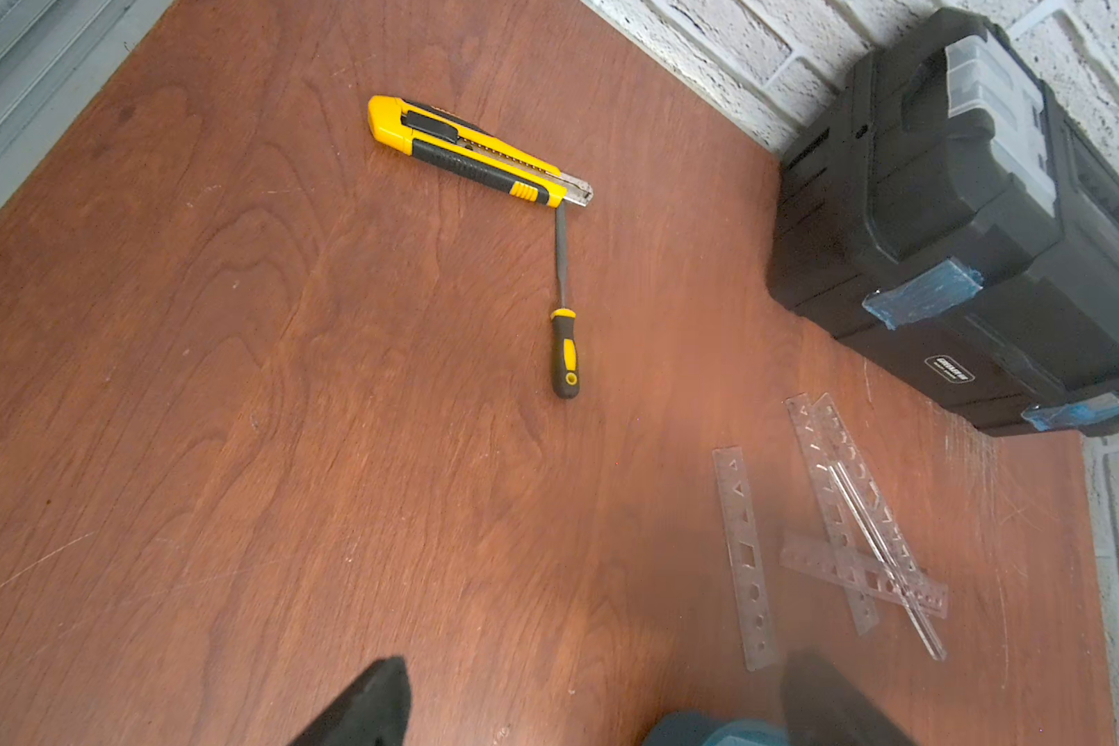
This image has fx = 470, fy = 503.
Query: What size is the black toolbox along its longest edge? Measure in metres.
Result: close to 0.429 metres
